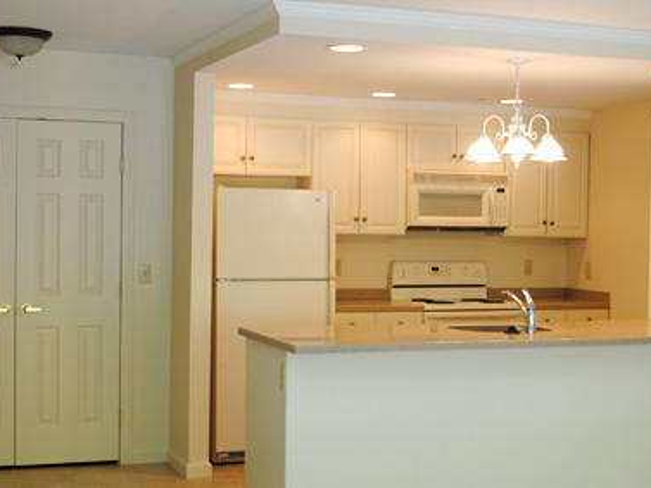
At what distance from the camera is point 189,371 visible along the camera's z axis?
5.74 metres

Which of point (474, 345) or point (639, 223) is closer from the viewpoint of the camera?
point (474, 345)

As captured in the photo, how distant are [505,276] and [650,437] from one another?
2.69m

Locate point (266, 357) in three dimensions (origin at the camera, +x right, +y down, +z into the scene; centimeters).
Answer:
(-25, 48, 467)

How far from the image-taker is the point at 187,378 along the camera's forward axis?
578 centimetres

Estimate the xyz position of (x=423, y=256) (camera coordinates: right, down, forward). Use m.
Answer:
(0.66, 0.08, 7.33)

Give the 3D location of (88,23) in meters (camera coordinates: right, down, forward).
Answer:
(-1.06, -0.99, 5.02)

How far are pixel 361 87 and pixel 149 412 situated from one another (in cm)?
214

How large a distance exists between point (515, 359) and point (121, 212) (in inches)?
94.2

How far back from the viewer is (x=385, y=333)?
475 cm

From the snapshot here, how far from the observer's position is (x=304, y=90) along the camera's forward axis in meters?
6.35

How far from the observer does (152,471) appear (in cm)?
589

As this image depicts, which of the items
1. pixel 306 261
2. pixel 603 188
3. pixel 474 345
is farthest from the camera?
pixel 603 188

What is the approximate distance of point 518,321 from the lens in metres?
6.73

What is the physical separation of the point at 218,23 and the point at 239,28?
0.11 metres

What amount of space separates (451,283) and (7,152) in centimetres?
298

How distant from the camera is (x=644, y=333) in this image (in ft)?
15.9

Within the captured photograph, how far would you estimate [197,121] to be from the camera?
561 centimetres

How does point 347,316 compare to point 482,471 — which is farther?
point 347,316

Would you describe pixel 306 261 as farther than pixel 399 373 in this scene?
Yes

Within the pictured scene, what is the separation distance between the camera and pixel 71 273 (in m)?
5.93

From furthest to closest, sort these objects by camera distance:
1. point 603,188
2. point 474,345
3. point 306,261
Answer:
point 603,188
point 306,261
point 474,345

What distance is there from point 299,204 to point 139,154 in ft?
2.95
